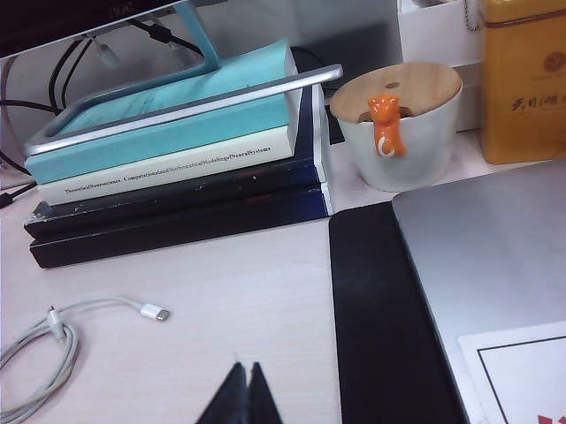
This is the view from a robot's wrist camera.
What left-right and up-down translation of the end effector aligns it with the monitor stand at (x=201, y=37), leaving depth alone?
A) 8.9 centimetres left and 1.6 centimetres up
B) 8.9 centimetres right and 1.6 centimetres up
A) 8.9 centimetres left and 1.6 centimetres up
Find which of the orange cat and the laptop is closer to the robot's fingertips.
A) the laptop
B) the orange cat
A) the laptop
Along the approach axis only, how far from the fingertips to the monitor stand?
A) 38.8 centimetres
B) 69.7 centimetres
A) 38.8 centimetres
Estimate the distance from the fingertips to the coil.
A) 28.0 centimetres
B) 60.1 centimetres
A) 28.0 centimetres
